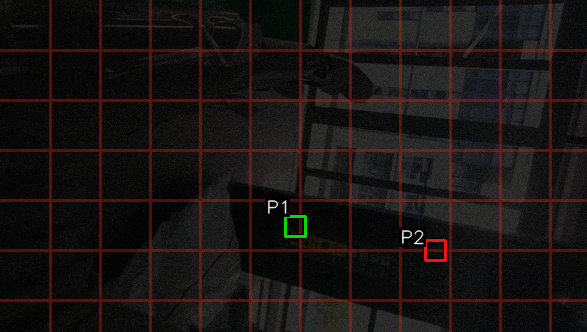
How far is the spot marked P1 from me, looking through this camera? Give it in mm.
428 mm
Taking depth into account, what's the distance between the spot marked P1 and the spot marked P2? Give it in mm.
184 mm
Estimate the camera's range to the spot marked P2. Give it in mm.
370 mm
